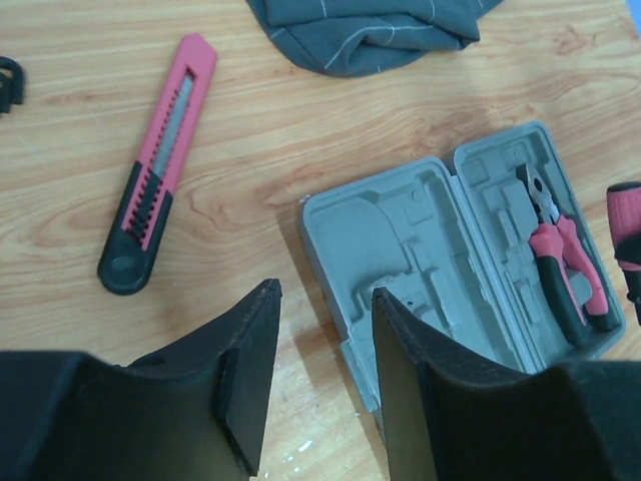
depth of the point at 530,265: 32.1cm
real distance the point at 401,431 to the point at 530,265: 28.2cm
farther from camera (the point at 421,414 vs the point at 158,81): The point at 158,81
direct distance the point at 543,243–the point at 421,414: 29.8cm
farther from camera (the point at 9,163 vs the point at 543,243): The point at 543,243
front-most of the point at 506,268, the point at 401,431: The point at 401,431
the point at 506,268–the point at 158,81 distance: 27.7cm
